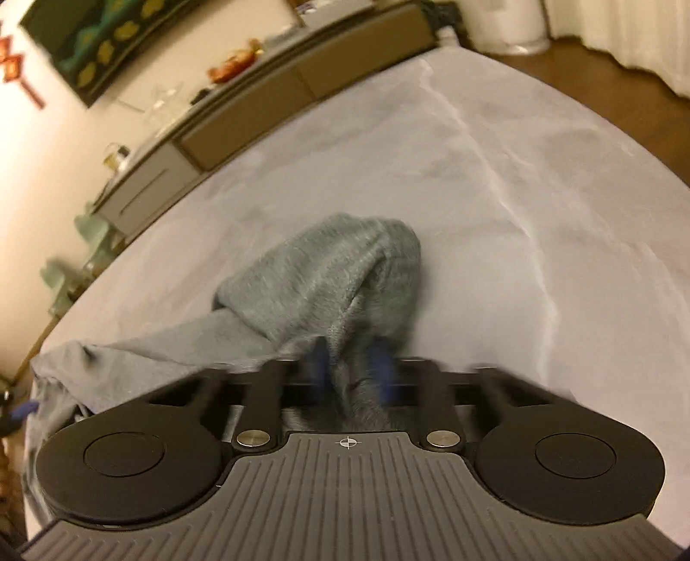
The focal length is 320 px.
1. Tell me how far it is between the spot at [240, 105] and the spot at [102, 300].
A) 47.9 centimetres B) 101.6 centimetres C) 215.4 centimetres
B) 101.6 centimetres
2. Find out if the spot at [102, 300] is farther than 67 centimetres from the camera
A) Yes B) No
B) No
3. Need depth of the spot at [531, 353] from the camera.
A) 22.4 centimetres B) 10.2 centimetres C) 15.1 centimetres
C) 15.1 centimetres
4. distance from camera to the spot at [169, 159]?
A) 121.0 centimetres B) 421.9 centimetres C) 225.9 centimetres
A) 121.0 centimetres
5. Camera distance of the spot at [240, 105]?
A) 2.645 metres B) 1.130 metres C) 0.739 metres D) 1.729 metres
B) 1.130 metres
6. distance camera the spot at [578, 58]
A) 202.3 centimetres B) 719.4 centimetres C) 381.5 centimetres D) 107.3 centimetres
D) 107.3 centimetres
